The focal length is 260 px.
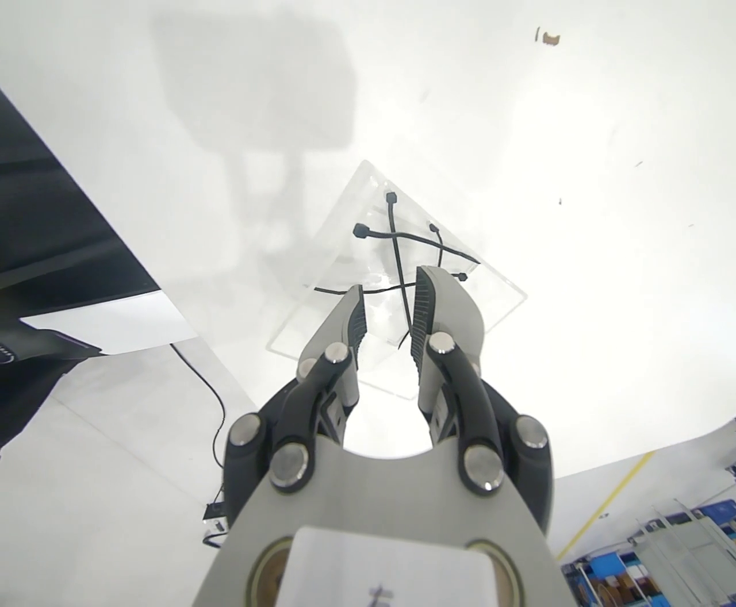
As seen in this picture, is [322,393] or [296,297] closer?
[322,393]

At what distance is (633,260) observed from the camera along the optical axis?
0.183 meters

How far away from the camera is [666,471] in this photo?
2.459m

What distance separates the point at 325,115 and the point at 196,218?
0.080 meters

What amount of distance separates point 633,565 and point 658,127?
580.9 cm

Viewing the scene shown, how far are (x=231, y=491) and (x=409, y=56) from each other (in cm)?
15.6

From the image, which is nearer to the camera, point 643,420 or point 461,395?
point 461,395

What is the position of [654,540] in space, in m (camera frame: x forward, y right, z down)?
(3.138, 3.274, 3.179)

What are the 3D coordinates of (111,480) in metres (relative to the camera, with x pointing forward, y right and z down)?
(1.248, -1.362, 0.965)

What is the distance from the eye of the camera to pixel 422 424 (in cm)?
25.1

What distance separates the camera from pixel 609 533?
319.8cm

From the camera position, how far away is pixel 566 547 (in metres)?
3.286

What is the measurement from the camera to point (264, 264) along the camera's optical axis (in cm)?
14.2

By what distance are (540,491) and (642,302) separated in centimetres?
22.9

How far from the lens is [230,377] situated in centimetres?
106.3

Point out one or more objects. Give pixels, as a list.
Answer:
- clear flat plastic tray (311, 328)

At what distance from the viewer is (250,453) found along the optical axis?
0.064 m

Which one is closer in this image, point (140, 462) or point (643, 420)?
point (643, 420)
